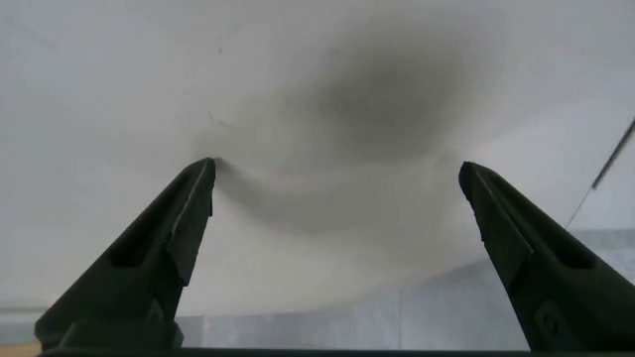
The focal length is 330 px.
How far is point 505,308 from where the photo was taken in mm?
555

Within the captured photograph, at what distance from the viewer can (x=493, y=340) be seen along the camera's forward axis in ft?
1.806

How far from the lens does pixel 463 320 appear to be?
581 mm

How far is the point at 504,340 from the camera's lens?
543 millimetres

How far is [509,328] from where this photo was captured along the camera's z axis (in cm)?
54.5

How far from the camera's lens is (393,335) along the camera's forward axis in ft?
2.101
